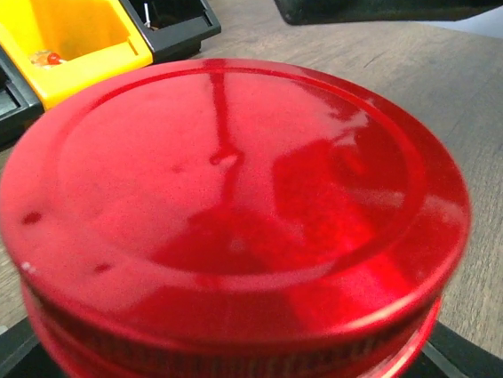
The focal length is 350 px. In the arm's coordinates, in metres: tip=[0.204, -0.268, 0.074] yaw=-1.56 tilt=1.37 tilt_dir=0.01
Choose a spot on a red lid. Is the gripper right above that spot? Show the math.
Red lid: pixel (238, 206)
Going straight down, the gripper lands at: (225, 294)
Error right in the image ~ 0.000 m
Error up in the image ~ -0.023 m, after correcting for the viewing angle (in raw pixels, the point is above the landing spot)
Image right, in the arm's axes = (cos(yaw), sin(yaw)) = (cos(-1.56), sin(-1.56)) = (0.011, -1.000)
Image up, in the arm's axes = (-sin(yaw), cos(yaw)) = (1.000, 0.011)
Move = error right * image right + error up * image up = 0.000 * (0.011, -1.000) + (-0.023) * (1.000, 0.011) = (-0.023, 0.000) m
Target = tip + move = (0.204, -0.268) + (-0.023, 0.000) = (0.181, -0.268) m
Distance to move = sqrt((-0.023)**2 + 0.000**2) = 0.023 m
Lined up (within 0.02 m)? 0.023 >= 0.02, so no
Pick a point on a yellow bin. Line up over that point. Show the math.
Yellow bin: pixel (88, 28)
Going straight down, the gripper lands at: (225, 294)
Error right in the image ~ -0.140 m
Error up in the image ~ 0.316 m
Image right, in the arm's axes = (cos(yaw), sin(yaw)) = (cos(-1.56), sin(-1.56)) = (0.011, -1.000)
Image up, in the arm's axes = (-sin(yaw), cos(yaw)) = (1.000, 0.011)
Move = error right * image right + error up * image up = -0.140 * (0.011, -1.000) + 0.316 * (1.000, 0.011) = (0.314, 0.143) m
Target = tip + move = (0.204, -0.268) + (0.314, 0.143) = (0.518, -0.125) m
Distance to move = sqrt(0.314**2 + 0.143**2) = 0.345 m
Lined up already (within 0.02 m)? 0.345 >= 0.02, so no
